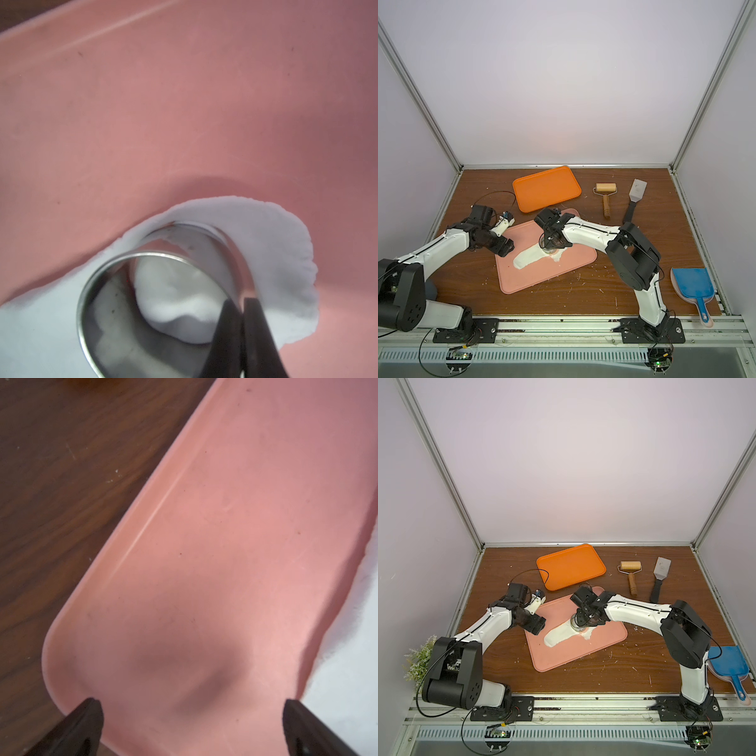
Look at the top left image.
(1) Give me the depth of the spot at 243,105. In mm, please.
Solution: The camera is 109 mm from the spot at 243,105.
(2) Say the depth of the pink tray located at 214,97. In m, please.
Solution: About 0.112 m from the camera.
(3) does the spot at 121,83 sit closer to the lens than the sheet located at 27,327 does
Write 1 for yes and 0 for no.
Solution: 1
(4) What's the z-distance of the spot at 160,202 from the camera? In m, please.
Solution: Approximately 0.123 m.
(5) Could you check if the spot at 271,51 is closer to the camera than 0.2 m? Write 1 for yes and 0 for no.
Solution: 1
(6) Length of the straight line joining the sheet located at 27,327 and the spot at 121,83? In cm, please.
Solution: It comes to 14.9 cm.
